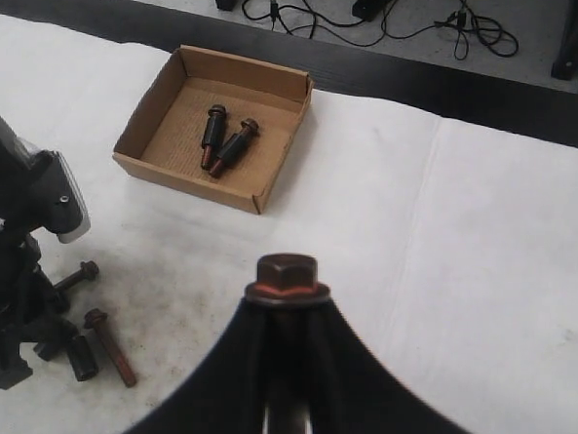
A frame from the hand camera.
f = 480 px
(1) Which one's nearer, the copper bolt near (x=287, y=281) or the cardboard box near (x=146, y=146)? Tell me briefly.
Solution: The copper bolt.
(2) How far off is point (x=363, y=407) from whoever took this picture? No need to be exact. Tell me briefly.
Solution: It's about 7cm away.
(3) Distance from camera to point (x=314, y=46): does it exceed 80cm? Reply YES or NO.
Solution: NO
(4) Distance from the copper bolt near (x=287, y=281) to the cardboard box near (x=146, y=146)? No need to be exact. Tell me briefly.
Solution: Somewhere around 44cm.
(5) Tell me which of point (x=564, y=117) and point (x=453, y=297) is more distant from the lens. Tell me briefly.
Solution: I'd go with point (x=564, y=117).
